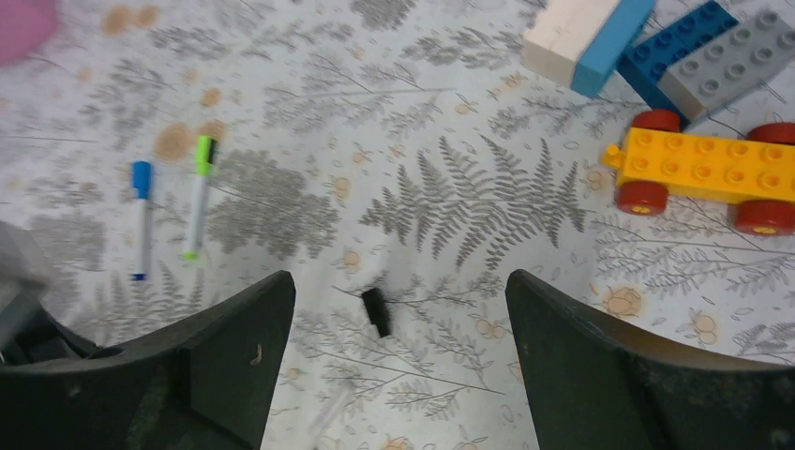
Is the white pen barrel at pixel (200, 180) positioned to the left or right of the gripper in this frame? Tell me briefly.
It's left for the white pen barrel at pixel (200, 180).
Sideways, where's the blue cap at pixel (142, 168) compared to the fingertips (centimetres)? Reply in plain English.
For the blue cap at pixel (142, 168): 23.0 centimetres to the left.
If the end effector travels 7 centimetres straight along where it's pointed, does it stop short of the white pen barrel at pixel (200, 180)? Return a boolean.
True
